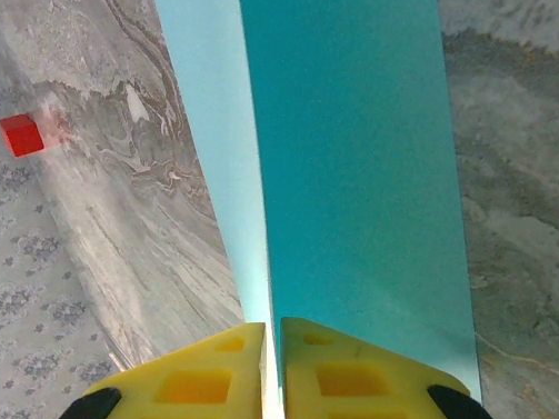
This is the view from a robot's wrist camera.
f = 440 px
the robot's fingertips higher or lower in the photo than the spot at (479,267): lower
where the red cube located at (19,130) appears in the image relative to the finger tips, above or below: above
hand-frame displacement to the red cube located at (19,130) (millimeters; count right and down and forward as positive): [-260, 77, 358]
